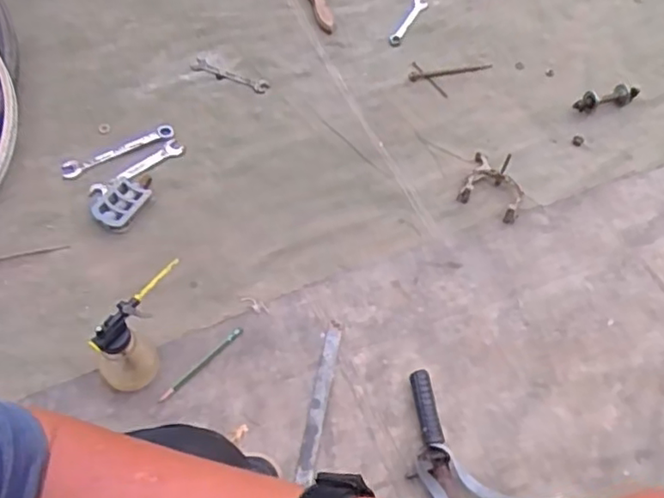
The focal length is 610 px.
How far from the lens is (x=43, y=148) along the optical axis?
3.452 feet

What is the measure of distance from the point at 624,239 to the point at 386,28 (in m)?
0.606

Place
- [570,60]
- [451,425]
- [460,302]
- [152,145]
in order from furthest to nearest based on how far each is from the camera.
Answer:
[570,60] → [152,145] → [460,302] → [451,425]

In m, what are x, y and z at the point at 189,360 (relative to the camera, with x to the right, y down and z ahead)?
(-0.212, 0.165, 0.894)

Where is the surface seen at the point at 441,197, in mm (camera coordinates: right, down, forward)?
(187, -88, 1044)

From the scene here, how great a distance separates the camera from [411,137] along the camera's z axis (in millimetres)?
1090

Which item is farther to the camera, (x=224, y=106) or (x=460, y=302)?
(x=224, y=106)

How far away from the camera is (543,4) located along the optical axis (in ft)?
4.143

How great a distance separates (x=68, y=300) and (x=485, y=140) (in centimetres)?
76.2

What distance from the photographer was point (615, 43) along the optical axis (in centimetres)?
118.5

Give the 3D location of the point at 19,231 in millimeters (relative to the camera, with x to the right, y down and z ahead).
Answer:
(-506, -28, 968)

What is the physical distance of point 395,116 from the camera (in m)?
1.133

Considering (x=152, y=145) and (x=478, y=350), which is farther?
(x=152, y=145)

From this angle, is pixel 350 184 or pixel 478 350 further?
pixel 350 184

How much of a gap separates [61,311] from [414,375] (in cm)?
52.7

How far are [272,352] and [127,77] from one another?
2.012 ft

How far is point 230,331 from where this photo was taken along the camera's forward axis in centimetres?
90.6

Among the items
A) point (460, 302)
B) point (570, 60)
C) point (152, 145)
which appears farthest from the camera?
point (570, 60)

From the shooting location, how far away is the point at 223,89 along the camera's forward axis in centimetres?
116.2

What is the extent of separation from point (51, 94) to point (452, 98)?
747mm

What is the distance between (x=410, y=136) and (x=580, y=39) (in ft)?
1.387

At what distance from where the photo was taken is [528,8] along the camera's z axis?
1.259 m

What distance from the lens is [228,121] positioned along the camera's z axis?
1104 millimetres
